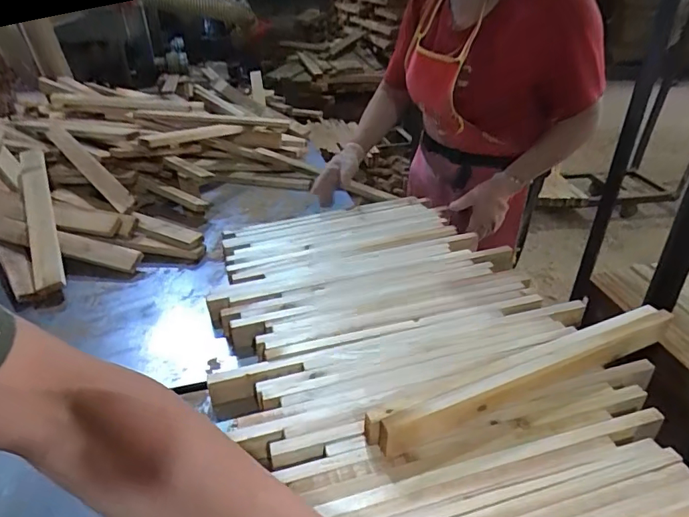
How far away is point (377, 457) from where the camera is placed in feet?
1.91

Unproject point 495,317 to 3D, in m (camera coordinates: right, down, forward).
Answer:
(0.257, 0.100, 0.801)

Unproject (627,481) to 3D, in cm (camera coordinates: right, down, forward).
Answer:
(32.9, 25.9, 54.6)

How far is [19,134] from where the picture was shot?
143.3 cm

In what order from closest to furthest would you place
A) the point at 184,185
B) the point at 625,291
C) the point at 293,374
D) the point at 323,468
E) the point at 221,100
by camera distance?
the point at 323,468 < the point at 293,374 < the point at 625,291 < the point at 184,185 < the point at 221,100

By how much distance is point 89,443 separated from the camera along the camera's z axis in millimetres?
290

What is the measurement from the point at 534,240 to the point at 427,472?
1.87 metres

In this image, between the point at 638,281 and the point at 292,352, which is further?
the point at 638,281

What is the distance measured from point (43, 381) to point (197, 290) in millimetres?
686

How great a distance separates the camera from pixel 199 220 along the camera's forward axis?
121.8 cm

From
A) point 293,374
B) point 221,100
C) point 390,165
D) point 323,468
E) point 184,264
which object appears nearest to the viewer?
point 323,468

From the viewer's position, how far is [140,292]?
969mm

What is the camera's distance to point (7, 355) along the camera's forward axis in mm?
263

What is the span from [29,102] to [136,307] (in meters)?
1.19

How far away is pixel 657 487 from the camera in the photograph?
53.9 centimetres

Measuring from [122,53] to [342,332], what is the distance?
7.030 feet

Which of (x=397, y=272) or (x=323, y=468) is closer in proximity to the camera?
(x=323, y=468)

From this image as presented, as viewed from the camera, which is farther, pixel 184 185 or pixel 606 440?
pixel 184 185

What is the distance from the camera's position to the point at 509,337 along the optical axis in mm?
748

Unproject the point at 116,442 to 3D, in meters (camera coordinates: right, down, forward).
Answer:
(-0.143, 0.115, 0.294)

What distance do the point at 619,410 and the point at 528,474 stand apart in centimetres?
18.6

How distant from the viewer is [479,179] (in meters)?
1.13

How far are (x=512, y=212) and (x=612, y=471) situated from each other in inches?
25.47
